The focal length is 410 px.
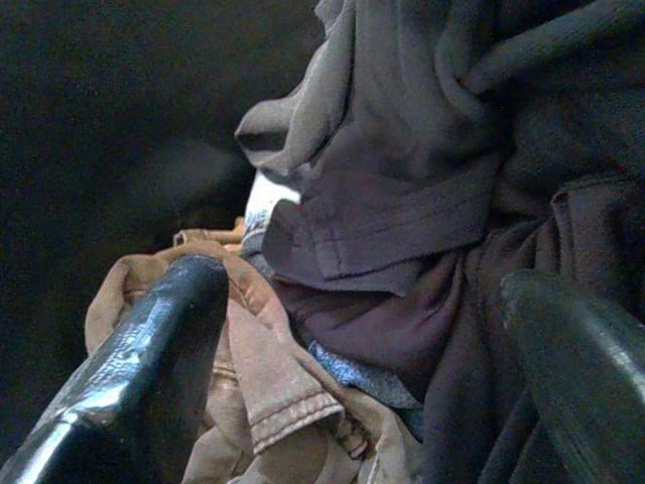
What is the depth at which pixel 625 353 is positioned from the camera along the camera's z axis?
65 mm

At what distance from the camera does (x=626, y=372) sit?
63mm

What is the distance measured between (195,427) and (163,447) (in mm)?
14

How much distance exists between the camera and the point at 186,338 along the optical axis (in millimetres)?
70

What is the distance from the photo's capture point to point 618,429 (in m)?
0.063

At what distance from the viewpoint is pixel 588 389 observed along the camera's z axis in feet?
0.233

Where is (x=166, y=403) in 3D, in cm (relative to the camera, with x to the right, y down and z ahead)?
(-2.5, 2.5, 6.2)

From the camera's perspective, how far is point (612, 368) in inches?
2.58

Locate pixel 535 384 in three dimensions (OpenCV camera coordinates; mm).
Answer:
(44, 31, 88)

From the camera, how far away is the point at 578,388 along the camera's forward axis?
0.073 m

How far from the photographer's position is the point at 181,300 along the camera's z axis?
0.243 feet

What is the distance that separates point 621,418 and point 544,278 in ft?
0.104

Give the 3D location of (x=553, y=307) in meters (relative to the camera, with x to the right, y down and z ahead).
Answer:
(0.044, 0.013, 0.081)

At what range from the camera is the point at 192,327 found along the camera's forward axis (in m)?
0.072
